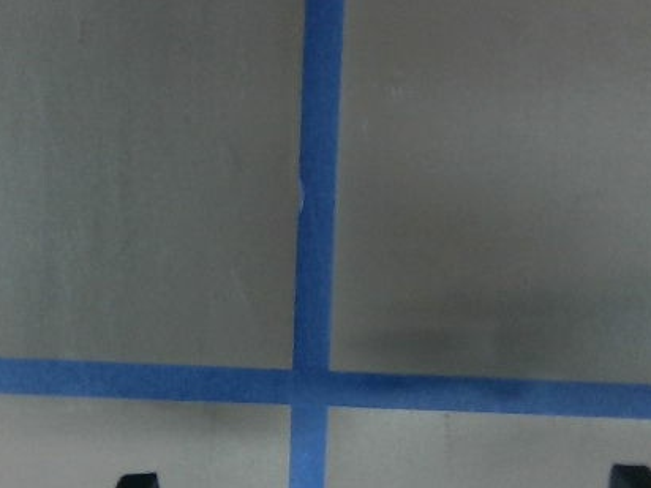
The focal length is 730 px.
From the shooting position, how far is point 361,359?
19.9 centimetres

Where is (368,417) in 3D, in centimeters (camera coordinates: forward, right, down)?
(20.1, 1.2, 4.7)

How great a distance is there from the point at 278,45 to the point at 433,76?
0.134 ft

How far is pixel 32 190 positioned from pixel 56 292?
2.8cm

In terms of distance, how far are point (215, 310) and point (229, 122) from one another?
50mm

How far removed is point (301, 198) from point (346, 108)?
2.6 centimetres

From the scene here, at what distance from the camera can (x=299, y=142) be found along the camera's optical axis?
0.191 meters

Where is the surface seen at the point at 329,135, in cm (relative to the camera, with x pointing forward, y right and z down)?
(19.1, 0.1, -2.9)

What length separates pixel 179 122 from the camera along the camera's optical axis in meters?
0.190

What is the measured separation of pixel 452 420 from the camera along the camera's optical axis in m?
0.202

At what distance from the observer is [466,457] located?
0.203 metres

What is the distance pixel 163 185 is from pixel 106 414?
0.211 feet

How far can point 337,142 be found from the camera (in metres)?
0.191

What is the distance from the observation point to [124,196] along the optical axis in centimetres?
19.2

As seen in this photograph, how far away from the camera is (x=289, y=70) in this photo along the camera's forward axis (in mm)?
189

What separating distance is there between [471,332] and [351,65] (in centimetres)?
7.8

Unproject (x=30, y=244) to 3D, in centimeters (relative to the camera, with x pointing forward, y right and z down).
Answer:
(19.3, -7.8, 0.0)

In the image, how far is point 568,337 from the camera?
19.9 cm
